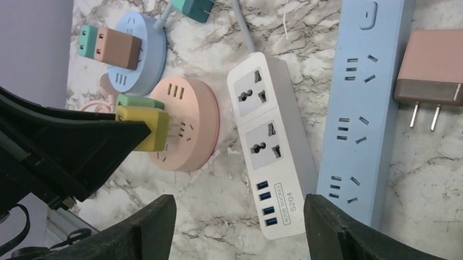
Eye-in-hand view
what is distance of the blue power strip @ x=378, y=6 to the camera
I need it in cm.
21 cm.
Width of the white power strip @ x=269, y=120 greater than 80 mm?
No.
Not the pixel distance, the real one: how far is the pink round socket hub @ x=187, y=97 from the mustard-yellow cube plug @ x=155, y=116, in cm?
5 cm.
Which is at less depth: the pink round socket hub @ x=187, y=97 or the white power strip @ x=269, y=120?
The white power strip.
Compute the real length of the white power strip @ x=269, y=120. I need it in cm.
16 cm.
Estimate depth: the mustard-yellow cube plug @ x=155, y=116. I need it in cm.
30 cm.
